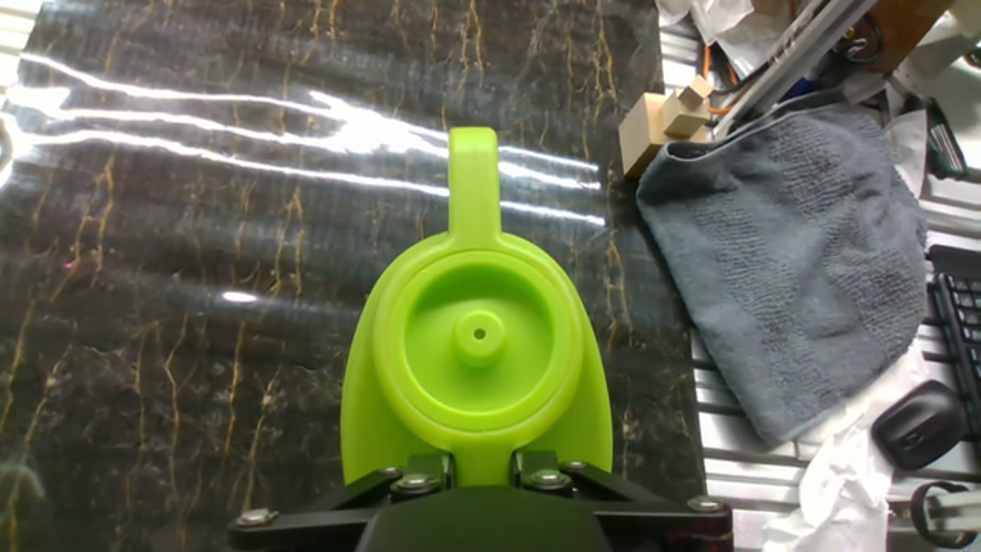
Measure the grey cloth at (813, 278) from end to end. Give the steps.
Actual span ≈ 27.3 cm
Opposite edges: (740, 130), (865, 384)
Apparent span = √((865 - 740)² + (384 - 130)²) = 283 px
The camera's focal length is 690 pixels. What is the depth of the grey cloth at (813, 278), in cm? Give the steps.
Distance = focal length × actual span / apparent span = 690 × 27.3 / 283 = 66.6 cm
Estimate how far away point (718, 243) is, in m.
0.684
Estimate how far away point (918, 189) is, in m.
0.803
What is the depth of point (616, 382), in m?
0.610
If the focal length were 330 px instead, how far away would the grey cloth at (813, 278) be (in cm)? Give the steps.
Distance = focal length × actual span / apparent span = 330 × 27.3 / 283 = 31.8 cm
